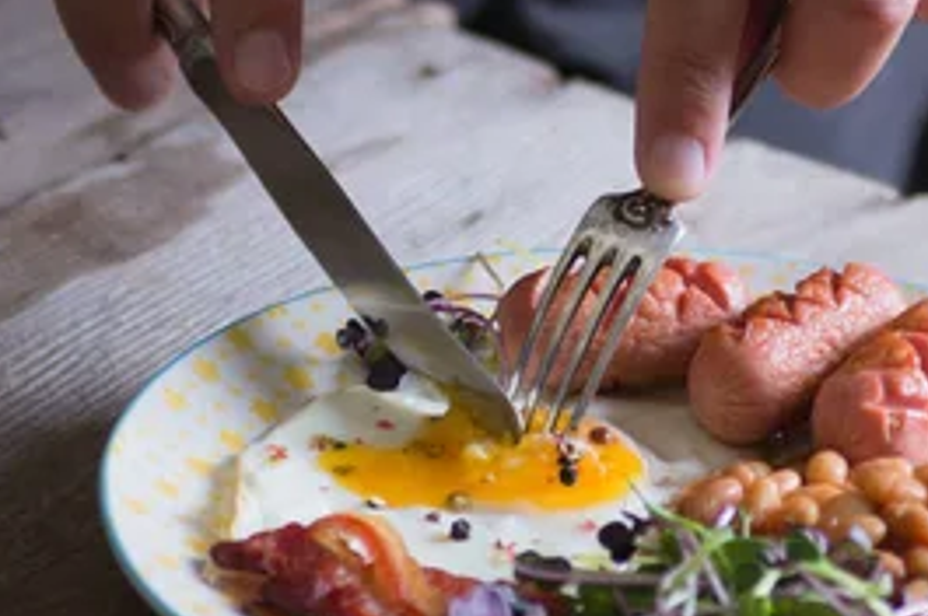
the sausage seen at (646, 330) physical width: 2.8 centimeters.
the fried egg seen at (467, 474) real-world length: 11.3 centimeters.
